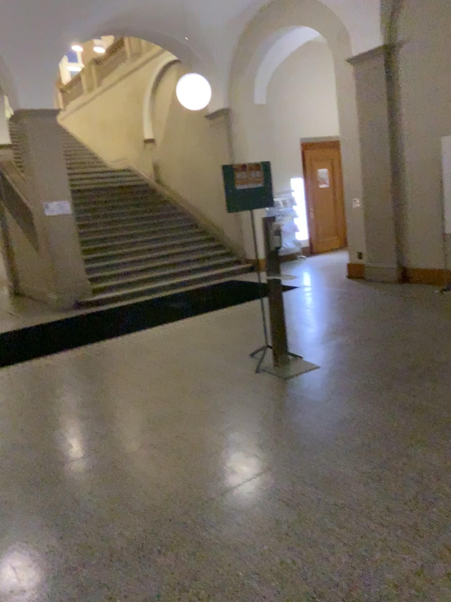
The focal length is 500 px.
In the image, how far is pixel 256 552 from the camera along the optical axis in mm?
2184

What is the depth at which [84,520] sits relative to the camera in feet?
8.34

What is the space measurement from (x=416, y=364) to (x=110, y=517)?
8.78ft

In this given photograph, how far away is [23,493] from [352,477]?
183cm

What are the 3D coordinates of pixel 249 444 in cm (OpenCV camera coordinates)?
(15, 93, 312)

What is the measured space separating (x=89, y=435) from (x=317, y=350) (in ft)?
7.26

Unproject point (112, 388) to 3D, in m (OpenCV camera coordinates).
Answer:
(-0.97, 0.82, 4.38)

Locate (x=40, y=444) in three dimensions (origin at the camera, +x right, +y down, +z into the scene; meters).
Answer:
(-1.27, 1.03, 3.44)

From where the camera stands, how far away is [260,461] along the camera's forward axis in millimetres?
2912

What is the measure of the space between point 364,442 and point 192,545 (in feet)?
4.04

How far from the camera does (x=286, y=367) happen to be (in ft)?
14.3

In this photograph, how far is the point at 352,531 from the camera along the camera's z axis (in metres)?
2.24

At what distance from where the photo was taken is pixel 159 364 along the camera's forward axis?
4863 millimetres

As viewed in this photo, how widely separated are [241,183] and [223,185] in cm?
17

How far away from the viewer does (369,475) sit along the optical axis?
264 cm

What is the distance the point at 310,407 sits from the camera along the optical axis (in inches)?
140

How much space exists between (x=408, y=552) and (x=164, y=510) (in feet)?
3.83

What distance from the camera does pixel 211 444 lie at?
10.4 ft
